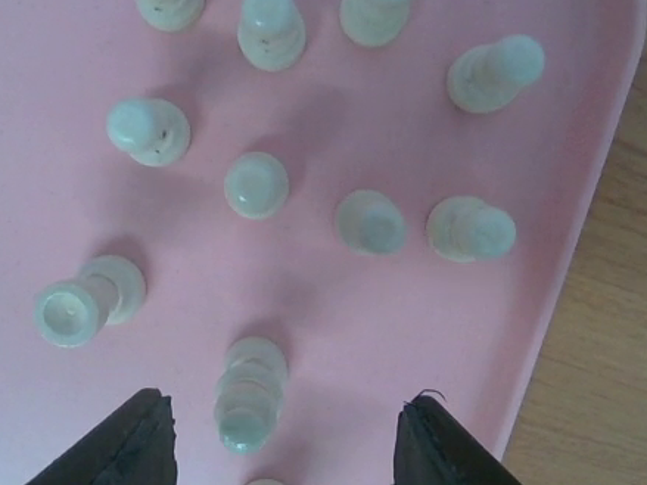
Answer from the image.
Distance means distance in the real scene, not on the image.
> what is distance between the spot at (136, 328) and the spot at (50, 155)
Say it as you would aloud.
Forty-eight millimetres
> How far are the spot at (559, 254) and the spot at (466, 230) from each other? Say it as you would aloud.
Twenty-nine millimetres
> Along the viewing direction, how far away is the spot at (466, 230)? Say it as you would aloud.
One hundred twenty-one millimetres
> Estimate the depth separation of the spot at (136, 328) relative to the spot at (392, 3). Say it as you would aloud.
Twenty-nine millimetres
